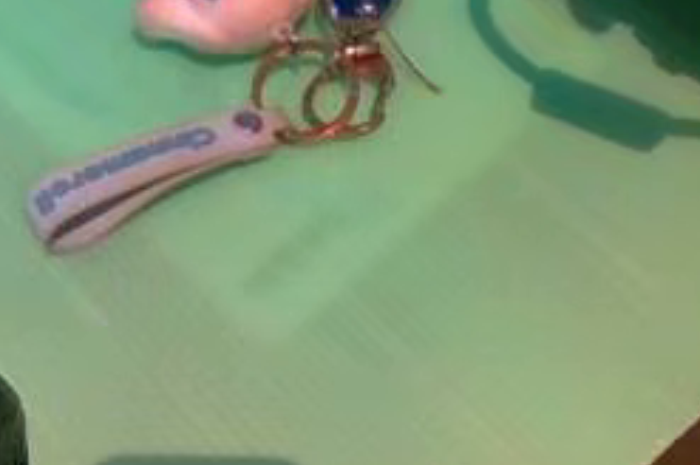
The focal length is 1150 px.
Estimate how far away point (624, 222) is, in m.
0.289
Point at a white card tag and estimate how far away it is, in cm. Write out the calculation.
Location: (83, 199)
Opposite edges: (36, 226), (266, 111)
Span in pixels = sqrt((266 - 36)^2 + (226 - 111)^2) = 257 px
Actual span: about 6.6 cm
Depth = focal length * actual span / span in pixels = 1150 * 6.6 / 257 = 29.5 cm
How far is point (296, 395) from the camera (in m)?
0.270
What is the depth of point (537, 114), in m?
0.303
